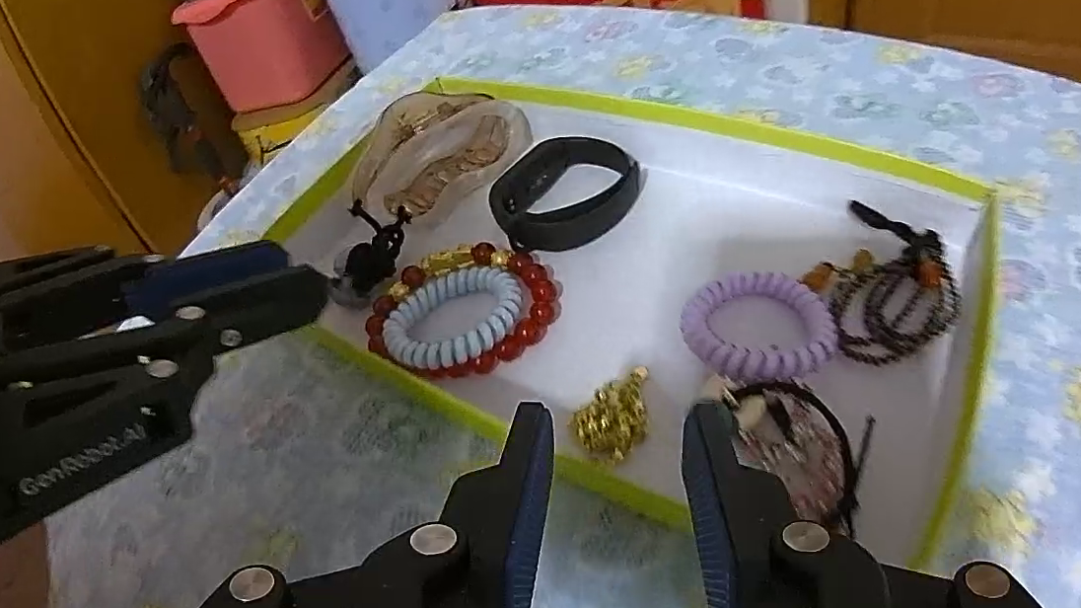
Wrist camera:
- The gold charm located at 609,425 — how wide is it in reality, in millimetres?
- To grasp the gold charm located at 609,425, the gripper must open about 25 millimetres.
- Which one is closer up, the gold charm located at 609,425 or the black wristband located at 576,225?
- Out of the gold charm located at 609,425 and the black wristband located at 576,225, closest to the camera is the gold charm.
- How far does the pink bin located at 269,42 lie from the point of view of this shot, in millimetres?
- In camera coordinates, the pink bin located at 269,42 has a depth of 713 millimetres.
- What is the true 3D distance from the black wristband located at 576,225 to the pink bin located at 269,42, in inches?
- The distance separating the black wristband located at 576,225 and the pink bin located at 269,42 is roughly 28.9 inches.
